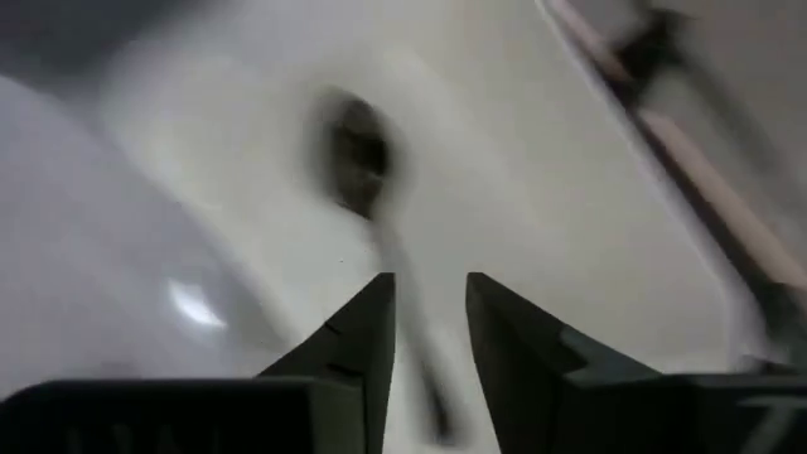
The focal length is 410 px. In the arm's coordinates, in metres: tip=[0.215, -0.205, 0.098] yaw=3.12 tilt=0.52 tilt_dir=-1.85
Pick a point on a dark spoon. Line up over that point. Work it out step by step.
Dark spoon: pixel (366, 177)
Where the gripper would land: (394, 292)
Error right in the picture ≈ -0.015 m
Error up in the picture ≈ 0.058 m
Picture right, in the arm's axes = (cos(yaw), sin(yaw)) = (cos(3.12), sin(3.12)) = (-1.000, 0.022)
Picture up, in the arm's axes = (-sin(yaw), cos(yaw)) = (-0.022, -1.000)
Move = error right · picture right + error up · picture up = -0.015 · (-1.000, 0.022) + 0.058 · (-0.022, -1.000) = (0.014, -0.058) m
Target = tip + move = (0.215, -0.205) + (0.014, -0.058) = (0.229, -0.263) m
Length of the move = √(0.014² + (-0.058)²) = 0.060 m
Lined up to begin with (within 0.02 m)? 0.060 ≥ 0.02, so no
